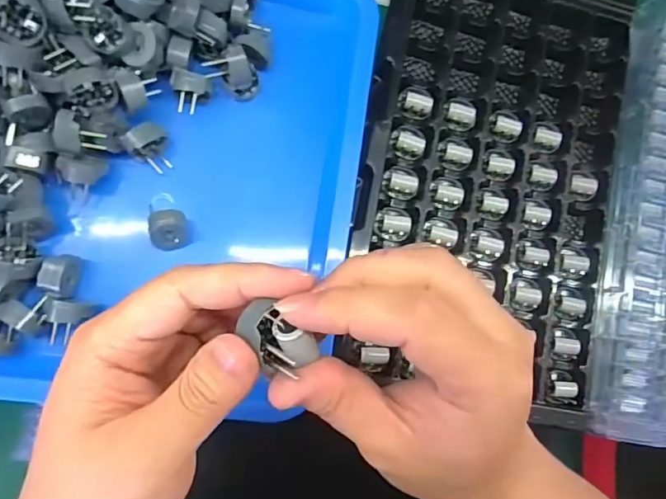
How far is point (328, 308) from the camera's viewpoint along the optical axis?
0.550ft

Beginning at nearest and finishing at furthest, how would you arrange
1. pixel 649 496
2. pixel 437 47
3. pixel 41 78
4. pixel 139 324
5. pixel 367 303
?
1. pixel 367 303
2. pixel 139 324
3. pixel 41 78
4. pixel 437 47
5. pixel 649 496

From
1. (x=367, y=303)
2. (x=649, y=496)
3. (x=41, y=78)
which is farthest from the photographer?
(x=649, y=496)

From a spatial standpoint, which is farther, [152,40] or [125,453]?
[152,40]

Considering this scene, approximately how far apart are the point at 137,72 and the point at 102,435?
0.25m

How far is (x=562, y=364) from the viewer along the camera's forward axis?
35.8cm

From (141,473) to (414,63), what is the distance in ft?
1.15

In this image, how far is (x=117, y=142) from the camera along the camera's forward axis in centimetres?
35.5

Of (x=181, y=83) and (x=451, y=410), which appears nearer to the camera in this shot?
(x=451, y=410)

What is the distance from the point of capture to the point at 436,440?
0.18 meters

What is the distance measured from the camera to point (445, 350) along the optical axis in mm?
158

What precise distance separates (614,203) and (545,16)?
165mm

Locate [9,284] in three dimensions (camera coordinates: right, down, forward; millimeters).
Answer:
(-199, 23, 334)

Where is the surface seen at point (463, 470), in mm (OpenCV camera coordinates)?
(50, 83, 178)

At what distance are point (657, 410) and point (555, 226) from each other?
0.16m

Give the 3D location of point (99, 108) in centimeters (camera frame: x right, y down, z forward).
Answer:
(-15.1, -9.3, 34.8)

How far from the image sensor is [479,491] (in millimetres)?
193

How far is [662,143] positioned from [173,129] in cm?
38.4

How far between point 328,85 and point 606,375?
1.008 ft

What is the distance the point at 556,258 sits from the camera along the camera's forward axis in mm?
366

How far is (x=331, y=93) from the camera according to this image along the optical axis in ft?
1.24

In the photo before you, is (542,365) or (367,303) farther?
(542,365)

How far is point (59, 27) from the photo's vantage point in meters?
0.33
